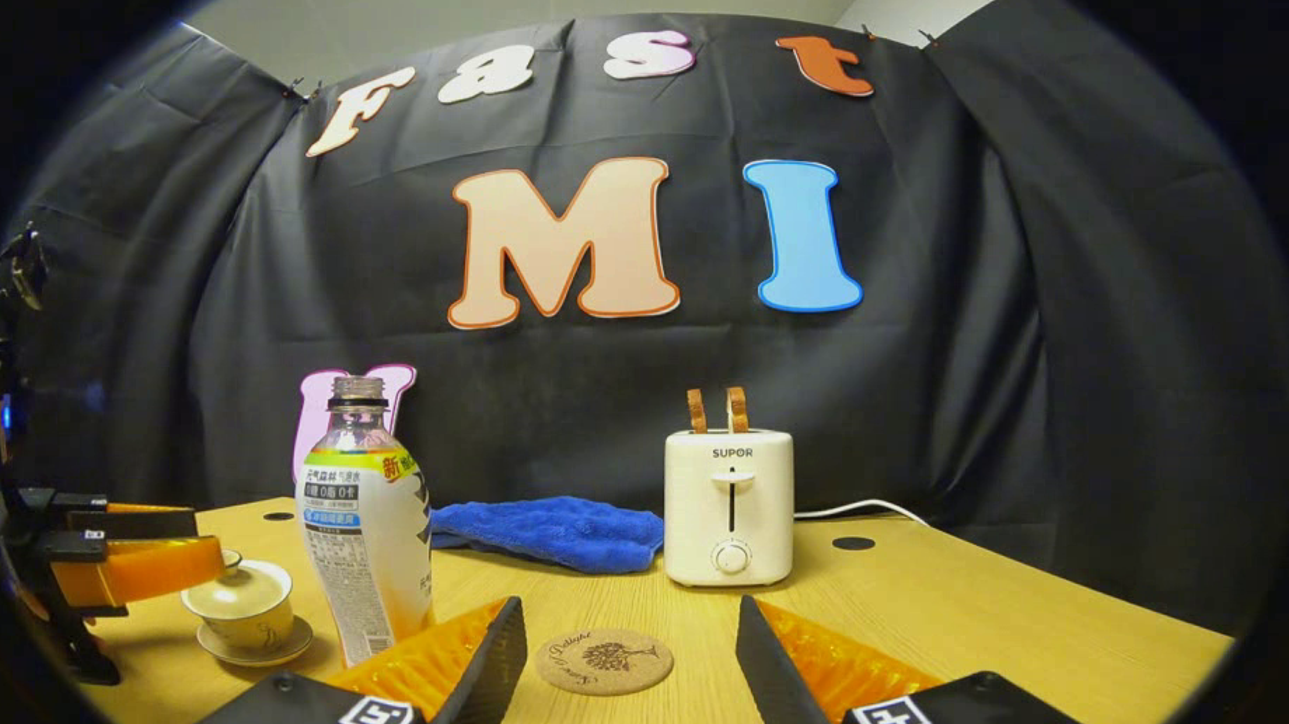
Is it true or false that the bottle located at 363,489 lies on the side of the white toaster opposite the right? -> true
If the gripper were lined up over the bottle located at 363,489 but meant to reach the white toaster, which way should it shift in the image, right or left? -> right
